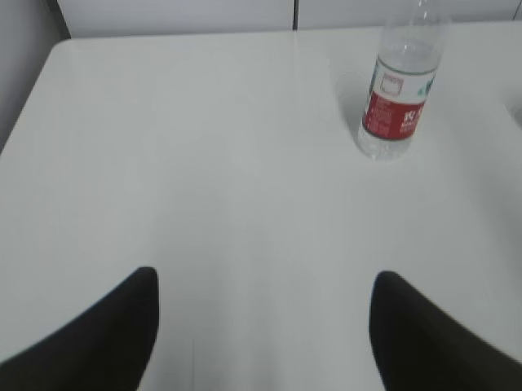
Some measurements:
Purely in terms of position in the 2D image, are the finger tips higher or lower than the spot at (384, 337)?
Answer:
higher
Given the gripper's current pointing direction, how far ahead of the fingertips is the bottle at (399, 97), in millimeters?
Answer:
317 millimeters
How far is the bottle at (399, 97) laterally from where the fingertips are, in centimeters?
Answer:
right by 13.7 centimeters
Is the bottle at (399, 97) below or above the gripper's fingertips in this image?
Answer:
above
